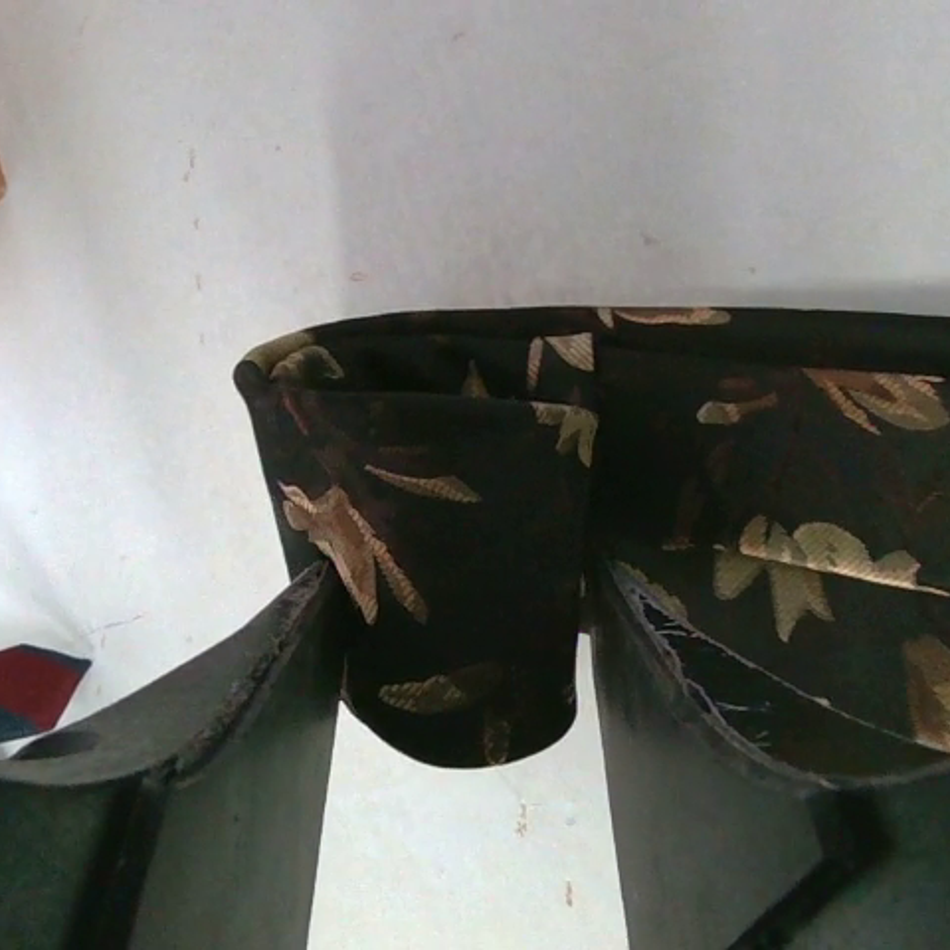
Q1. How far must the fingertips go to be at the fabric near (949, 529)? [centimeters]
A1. 7.6 cm

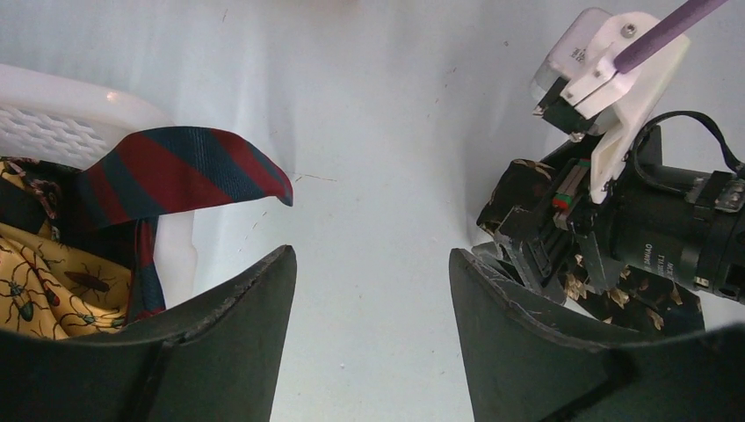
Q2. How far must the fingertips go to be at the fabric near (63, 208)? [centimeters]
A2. 18.2 cm

